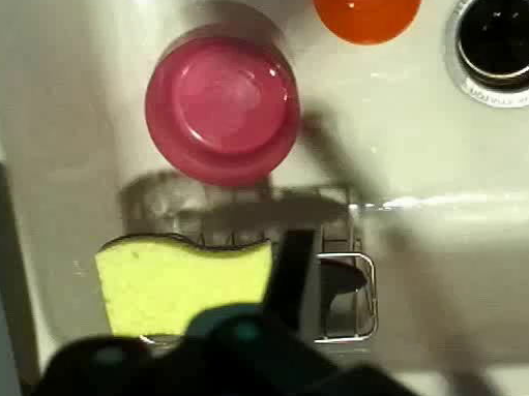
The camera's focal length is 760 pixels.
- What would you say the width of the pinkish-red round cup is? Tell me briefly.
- 0.12 metres, roughly.
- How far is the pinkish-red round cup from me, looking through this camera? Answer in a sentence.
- The pinkish-red round cup sits about 0.63 metres away.
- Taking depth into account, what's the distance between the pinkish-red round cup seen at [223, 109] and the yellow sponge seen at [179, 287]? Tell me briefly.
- Around 0.19 metres, point to point.
